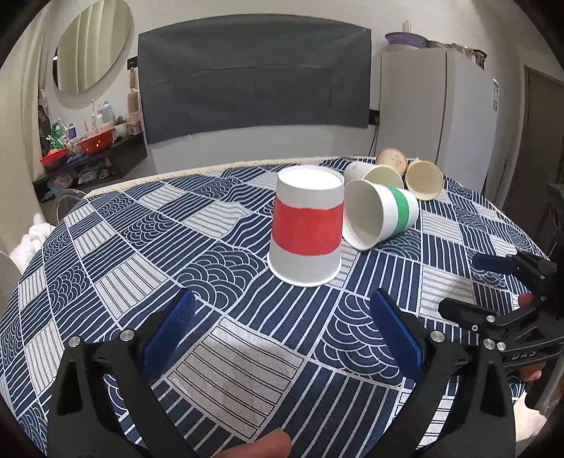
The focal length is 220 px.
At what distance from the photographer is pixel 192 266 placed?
208mm

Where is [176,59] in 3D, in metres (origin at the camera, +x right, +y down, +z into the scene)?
(-0.475, -0.780, 0.674)

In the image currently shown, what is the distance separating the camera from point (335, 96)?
0.92 m

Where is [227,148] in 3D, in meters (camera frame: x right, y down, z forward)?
(-0.260, -0.395, 0.979)

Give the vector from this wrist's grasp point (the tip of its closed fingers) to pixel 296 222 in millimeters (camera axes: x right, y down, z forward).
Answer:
(12, -41, 32)

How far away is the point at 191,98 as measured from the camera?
80.6 centimetres

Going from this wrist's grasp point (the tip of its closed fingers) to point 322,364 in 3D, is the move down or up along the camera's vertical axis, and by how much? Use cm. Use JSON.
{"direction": "down", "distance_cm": 5.9}

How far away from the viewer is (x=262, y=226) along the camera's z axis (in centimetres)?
26.8

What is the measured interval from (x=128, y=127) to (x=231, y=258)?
39.58 inches

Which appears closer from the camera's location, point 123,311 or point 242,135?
point 123,311

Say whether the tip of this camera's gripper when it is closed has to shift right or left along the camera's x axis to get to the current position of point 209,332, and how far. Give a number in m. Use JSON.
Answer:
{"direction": "left", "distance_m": 0.055}

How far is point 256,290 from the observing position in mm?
186

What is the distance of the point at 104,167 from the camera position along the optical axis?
647 millimetres

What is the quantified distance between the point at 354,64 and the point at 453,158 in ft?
2.20

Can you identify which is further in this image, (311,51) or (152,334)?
(311,51)

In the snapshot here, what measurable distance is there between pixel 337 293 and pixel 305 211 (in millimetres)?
81

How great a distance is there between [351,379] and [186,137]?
1.08m

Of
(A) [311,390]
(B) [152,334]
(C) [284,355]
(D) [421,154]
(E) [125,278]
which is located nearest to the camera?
(B) [152,334]

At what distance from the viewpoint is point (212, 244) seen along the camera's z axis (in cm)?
23.8

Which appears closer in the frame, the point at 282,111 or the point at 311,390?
the point at 311,390

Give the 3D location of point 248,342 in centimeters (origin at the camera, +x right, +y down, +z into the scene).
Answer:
(-2.4, 8.3, 14.4)

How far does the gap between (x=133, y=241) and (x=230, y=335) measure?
193 mm

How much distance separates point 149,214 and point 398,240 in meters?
0.36

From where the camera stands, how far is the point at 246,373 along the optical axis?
0.402ft

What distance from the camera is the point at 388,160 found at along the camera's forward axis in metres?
0.35

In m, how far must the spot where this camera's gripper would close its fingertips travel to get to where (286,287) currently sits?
0.06

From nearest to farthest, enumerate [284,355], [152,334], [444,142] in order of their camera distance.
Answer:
[152,334] → [284,355] → [444,142]
